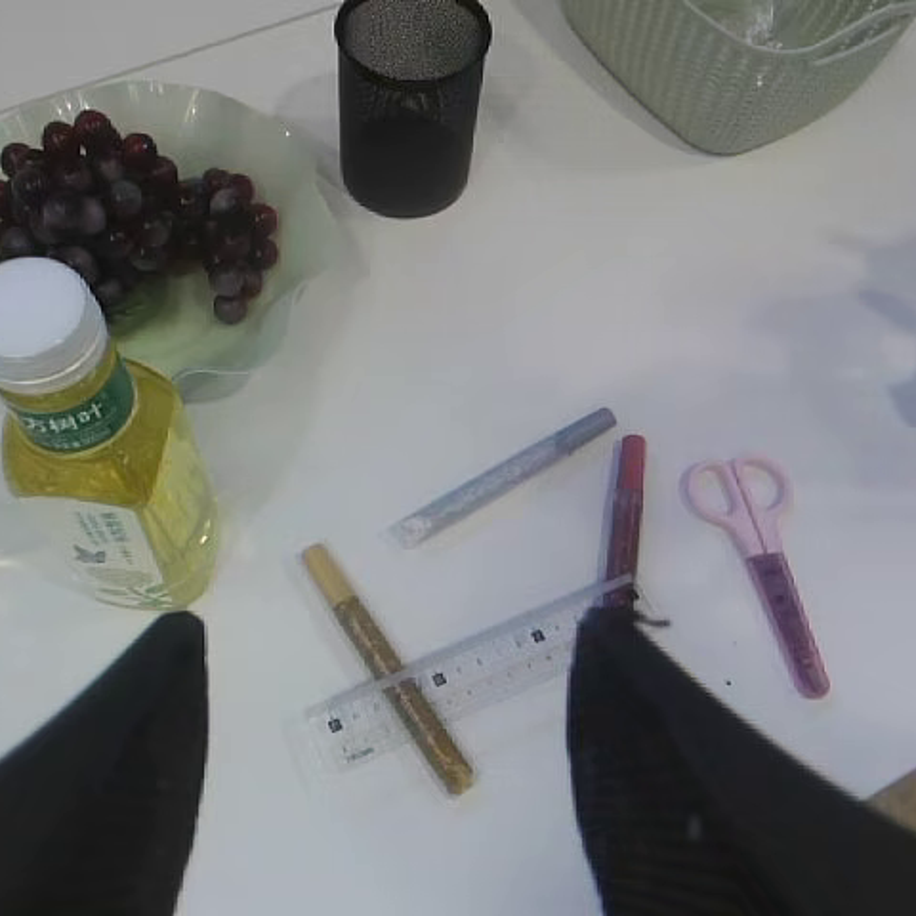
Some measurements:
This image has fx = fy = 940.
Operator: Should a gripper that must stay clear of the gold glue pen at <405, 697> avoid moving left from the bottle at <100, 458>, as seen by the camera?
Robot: no
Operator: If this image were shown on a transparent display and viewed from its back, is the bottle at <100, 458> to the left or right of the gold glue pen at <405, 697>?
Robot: right
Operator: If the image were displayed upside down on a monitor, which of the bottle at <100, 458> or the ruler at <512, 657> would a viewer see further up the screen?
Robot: the ruler
